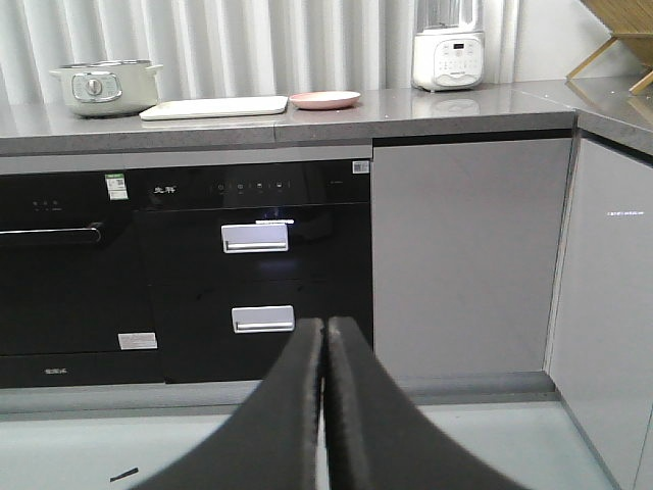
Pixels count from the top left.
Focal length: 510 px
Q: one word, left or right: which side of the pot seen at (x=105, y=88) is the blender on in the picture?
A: right
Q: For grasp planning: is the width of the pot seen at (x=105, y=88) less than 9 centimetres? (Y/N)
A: N
